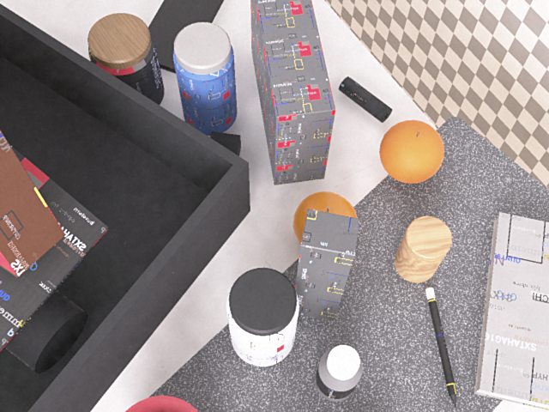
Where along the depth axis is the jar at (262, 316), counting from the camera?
67.9 centimetres.

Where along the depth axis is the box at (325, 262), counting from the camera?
65.8 centimetres.

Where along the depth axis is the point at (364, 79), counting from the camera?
94.7 centimetres.

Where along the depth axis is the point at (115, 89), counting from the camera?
79.6 centimetres.

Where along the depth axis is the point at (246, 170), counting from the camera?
76.8 centimetres.

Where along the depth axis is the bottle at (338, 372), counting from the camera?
69.7 centimetres.

